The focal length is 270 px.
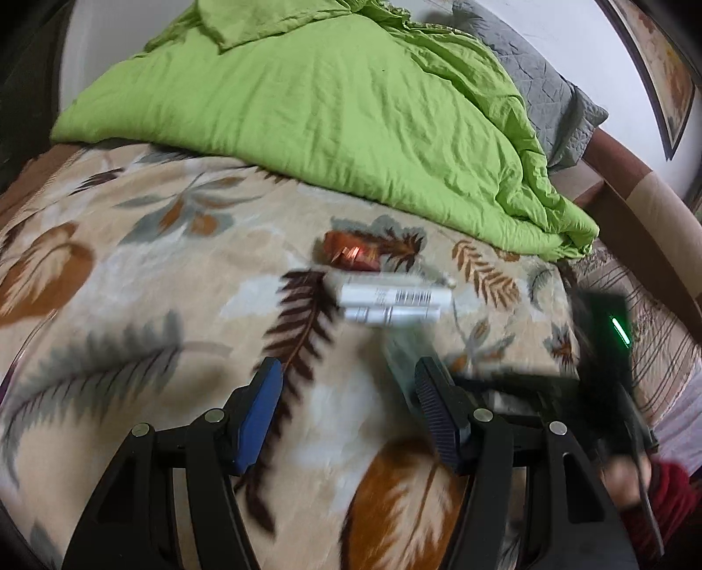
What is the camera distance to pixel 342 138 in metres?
0.34

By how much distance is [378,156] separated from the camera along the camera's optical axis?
0.38 m

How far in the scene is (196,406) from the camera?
0.14m

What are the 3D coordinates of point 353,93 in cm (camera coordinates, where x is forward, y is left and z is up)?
(34.7, -0.6, 31.8)

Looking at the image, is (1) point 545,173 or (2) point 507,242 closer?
(2) point 507,242

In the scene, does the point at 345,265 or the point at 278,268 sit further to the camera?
the point at 345,265

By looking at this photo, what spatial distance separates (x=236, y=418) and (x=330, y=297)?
178mm

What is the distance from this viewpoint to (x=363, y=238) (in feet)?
1.09

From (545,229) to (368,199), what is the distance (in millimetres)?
479

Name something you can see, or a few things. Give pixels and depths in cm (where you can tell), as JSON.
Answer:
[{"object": "box", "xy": [390, 296], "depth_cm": 22.1}, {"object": "grey pillow", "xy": [548, 83]}, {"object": "crumpled green duvet", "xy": [329, 101], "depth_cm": 33.0}]

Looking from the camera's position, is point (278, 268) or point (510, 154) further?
point (510, 154)

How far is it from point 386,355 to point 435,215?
28.9 centimetres

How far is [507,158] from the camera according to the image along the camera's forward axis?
510mm

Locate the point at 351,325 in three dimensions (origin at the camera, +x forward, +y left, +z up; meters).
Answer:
(0.240, -0.002, -0.029)

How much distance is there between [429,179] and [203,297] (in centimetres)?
41.5

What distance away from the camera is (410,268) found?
327 mm

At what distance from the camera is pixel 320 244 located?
29.2cm

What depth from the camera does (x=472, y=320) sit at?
1.003 feet
